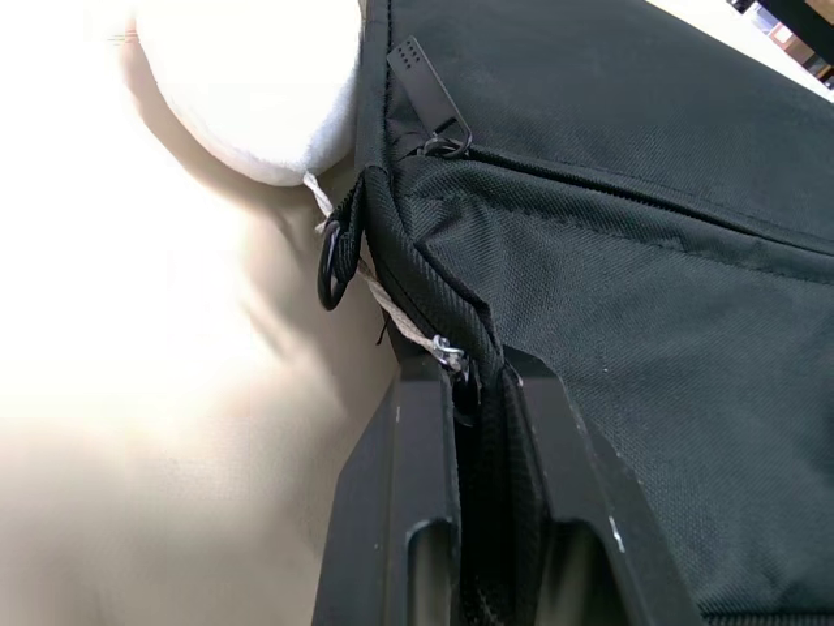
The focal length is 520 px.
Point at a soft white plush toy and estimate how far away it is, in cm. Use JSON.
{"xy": [256, 74], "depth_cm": 12.8}
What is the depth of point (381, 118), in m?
0.125
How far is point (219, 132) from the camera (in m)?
0.124
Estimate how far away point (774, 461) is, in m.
0.127
